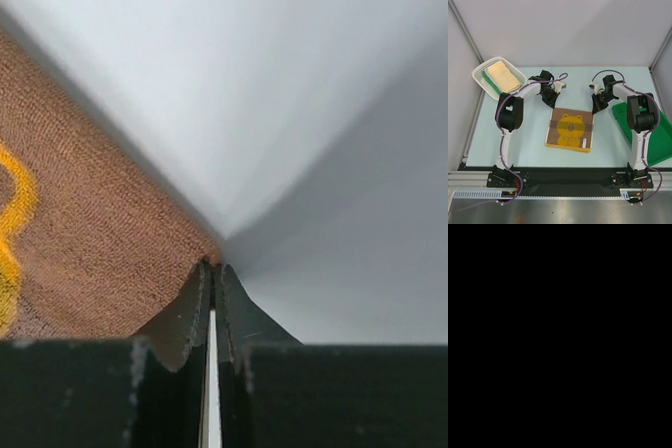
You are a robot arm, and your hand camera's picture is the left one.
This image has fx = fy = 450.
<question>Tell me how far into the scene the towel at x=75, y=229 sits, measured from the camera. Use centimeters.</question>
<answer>16.6 centimeters</answer>
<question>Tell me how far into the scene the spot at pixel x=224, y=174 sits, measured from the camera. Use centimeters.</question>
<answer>12.7 centimeters</answer>
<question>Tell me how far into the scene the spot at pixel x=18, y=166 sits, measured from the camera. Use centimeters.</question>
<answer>16.0 centimeters</answer>
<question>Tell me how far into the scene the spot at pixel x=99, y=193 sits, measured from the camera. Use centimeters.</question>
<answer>15.6 centimeters</answer>
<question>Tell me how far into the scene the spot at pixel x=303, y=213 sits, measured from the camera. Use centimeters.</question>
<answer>12.3 centimeters</answer>
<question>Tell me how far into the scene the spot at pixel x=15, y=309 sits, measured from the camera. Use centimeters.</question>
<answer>18.9 centimeters</answer>
